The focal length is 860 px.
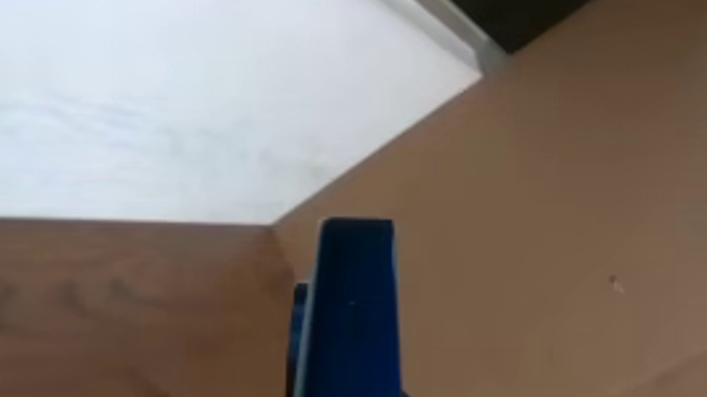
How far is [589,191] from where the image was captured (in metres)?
1.005

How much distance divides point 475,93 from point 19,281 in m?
0.593

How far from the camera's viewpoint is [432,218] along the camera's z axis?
1086mm

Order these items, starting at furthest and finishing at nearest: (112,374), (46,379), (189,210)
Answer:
(189,210), (112,374), (46,379)

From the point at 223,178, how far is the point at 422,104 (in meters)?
0.266

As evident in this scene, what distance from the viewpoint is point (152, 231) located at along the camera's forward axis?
930 millimetres

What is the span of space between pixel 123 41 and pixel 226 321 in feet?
1.473

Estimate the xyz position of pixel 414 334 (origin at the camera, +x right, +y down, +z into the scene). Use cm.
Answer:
(7.7, 17.4, 108.8)

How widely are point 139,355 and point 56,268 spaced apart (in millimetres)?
110

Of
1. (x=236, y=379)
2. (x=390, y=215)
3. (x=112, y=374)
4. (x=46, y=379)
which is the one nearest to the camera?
(x=46, y=379)

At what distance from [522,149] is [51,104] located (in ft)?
1.967

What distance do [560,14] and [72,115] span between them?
0.625m

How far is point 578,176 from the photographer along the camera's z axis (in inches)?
39.82

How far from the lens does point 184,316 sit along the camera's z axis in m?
0.894

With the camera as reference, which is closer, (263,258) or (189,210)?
(189,210)

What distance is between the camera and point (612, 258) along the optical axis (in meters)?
0.992

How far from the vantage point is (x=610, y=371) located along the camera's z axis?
3.241 feet

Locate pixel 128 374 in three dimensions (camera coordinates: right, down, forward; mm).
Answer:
(-202, 158, 764)

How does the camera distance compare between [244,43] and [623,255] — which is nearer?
[244,43]

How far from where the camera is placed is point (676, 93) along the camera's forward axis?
968 mm

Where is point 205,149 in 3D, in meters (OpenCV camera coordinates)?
(-0.144, -0.047, 0.834)

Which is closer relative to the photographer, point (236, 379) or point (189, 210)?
point (236, 379)

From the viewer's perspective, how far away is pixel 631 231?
0.985m
